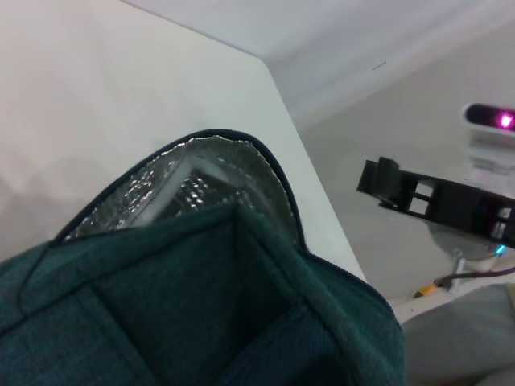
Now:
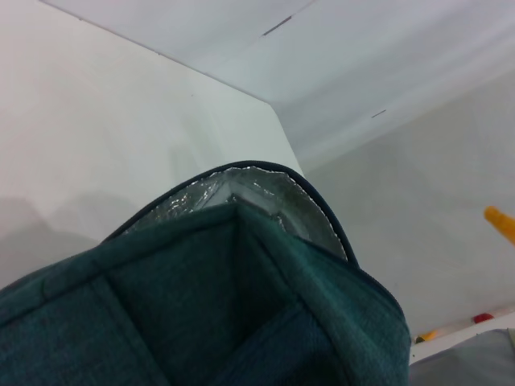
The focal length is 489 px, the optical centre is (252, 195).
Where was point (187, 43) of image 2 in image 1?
out of view
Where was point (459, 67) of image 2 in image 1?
[461, 16]
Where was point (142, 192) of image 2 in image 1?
[118, 161]
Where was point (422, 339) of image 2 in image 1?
[421, 294]
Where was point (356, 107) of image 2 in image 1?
[353, 60]
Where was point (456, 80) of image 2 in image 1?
[458, 29]
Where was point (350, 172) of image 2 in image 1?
[347, 128]
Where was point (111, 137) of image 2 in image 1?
[81, 102]
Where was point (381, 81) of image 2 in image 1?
[380, 32]
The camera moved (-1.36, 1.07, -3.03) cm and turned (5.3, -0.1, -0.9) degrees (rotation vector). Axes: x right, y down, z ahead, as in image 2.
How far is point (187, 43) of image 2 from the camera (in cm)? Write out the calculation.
In image 1: out of view, so can't triangulate
Estimated depth ≈ 61.0 cm
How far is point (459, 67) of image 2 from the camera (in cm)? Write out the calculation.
In image 1: (461, 16)
Lens distortion: small
Corrected for the turn = (461, 16) rotated by (-5.3, 0.1, 0.9) degrees = (458, 69)
Disparity in y = 69 − 67 = 2 px, too small to triangulate
Estimated depth ≈ 118.0 cm
